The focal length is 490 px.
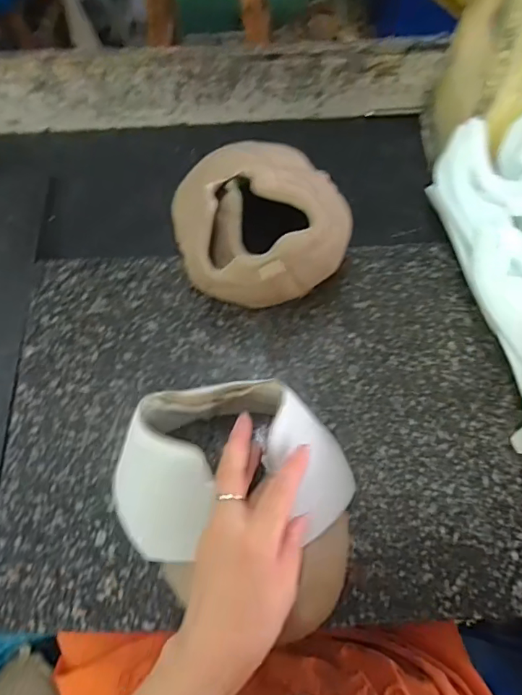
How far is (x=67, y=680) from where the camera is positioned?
548mm

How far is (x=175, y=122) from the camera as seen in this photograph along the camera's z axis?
609 mm

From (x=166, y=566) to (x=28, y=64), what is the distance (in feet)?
1.715

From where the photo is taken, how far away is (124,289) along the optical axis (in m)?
0.507

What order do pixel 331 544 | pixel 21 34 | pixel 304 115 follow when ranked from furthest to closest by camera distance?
pixel 21 34 → pixel 304 115 → pixel 331 544

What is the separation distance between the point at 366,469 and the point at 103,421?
0.242m

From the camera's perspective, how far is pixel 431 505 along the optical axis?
0.420 meters

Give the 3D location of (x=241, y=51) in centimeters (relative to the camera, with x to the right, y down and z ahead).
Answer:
(-2.1, -31.1, 51.9)

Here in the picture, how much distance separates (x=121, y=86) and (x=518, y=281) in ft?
1.522

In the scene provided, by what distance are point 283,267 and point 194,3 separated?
144.1 centimetres

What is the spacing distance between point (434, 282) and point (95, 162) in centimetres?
40.8

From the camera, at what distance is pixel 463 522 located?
0.414m

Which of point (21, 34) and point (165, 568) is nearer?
point (165, 568)

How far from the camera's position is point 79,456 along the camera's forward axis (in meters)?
0.445

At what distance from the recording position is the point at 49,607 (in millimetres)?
400

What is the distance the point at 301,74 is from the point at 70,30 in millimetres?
1112

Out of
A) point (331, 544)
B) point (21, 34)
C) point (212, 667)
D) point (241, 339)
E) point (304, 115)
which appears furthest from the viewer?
point (21, 34)

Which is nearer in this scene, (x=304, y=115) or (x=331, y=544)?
(x=331, y=544)

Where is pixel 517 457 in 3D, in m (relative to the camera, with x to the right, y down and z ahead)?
(0.224, 0.096, 0.432)

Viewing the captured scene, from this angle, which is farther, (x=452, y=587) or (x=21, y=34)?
(x=21, y=34)

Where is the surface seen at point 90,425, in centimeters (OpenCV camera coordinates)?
(-15.8, 7.2, 45.6)

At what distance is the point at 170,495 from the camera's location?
37.8 centimetres

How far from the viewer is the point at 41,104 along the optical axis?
0.570 metres
